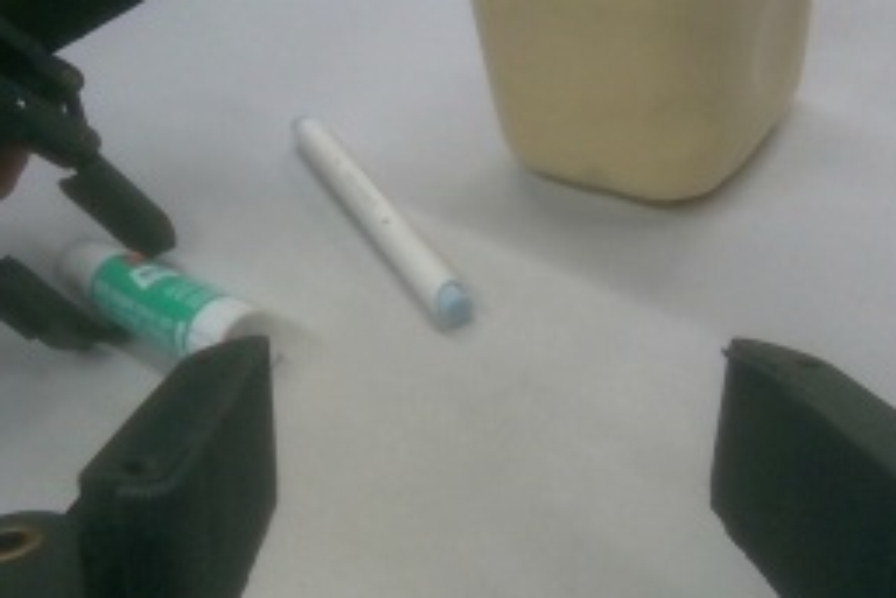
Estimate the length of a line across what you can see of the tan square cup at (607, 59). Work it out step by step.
Real size ≈ 10.0 cm
Endpoints: (484, 59), (803, 59)
Apparent size = 803 - 484 = 319 px
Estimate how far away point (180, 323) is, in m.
0.230
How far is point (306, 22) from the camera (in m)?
0.418
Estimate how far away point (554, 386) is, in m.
0.208
